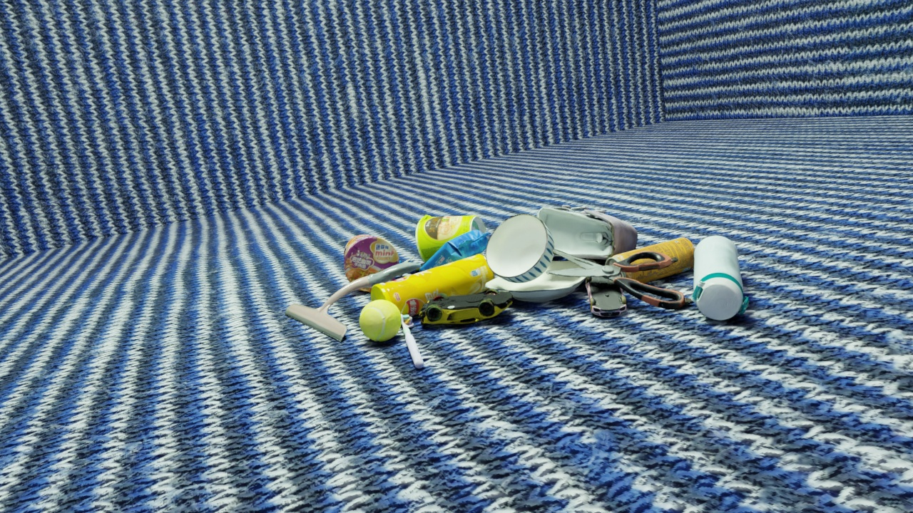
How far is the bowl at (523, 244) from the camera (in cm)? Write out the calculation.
Edge pixels: (486, 248), (554, 248)
Actual size parallel to the image plane ≈ 11.3 cm
Size in the image = 554 − 486 = 68 px
Focal length ≈ 650 px
Distance from the camera = focal length × actual size / size in the image = 650 × 11.3 / 68 = 108.0 cm
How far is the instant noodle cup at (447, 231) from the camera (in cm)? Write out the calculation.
Edge pixels: (417, 247), (479, 216)
Actual size parallel to the image plane ≈ 14.7 cm
Size in the image = √((479 − 417)² + (247 − 216)²) = 69 px
Distance from the camera = focal length × actual size / size in the image = 650 × 14.7 / 69 = 138.5 cm
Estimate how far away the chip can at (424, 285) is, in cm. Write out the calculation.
Edge pixels: (372, 300), (488, 266)
Actual size parallel to the image plane ≈ 21.0 cm
Size in the image = √((488 − 372)² + (300 − 266)²) = 121 px
Distance from the camera = focal length × actual size / size in the image = 650 × 21.0 / 121 = 112.8 cm
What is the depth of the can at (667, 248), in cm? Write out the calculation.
Edge pixels: (613, 261), (689, 240)
Actual size parallel to the image plane ≈ 13.1 cm
Size in the image = √((689 − 613)² + (261 − 240)²) = 79 px
Distance from the camera = focal length × actual size / size in the image = 650 × 13.1 / 79 = 107.8 cm
